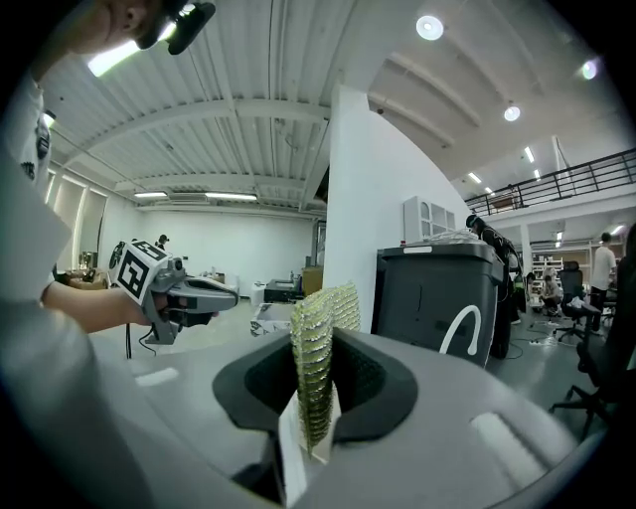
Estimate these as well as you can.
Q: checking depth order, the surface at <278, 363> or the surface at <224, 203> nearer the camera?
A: The surface at <278, 363>
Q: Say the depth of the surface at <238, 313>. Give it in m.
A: Approx. 2.7 m
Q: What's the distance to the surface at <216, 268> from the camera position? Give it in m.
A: Approx. 3.5 m
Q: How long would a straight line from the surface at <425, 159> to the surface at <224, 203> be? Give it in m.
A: Approx. 4.7 m
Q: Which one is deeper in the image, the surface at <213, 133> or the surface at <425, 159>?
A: The surface at <425, 159>
